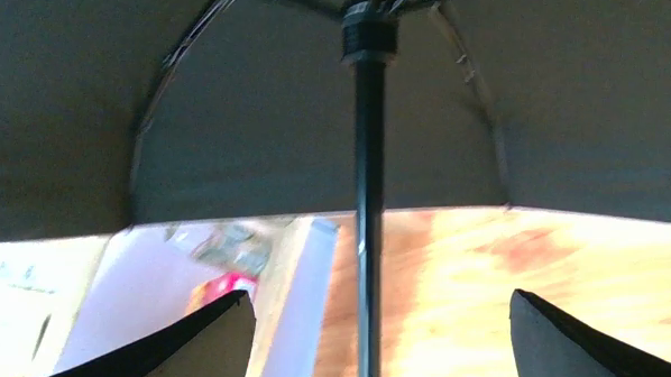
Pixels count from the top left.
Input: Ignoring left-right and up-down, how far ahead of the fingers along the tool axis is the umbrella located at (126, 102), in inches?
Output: 9.9 in.
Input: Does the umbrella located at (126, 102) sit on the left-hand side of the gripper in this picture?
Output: Yes.
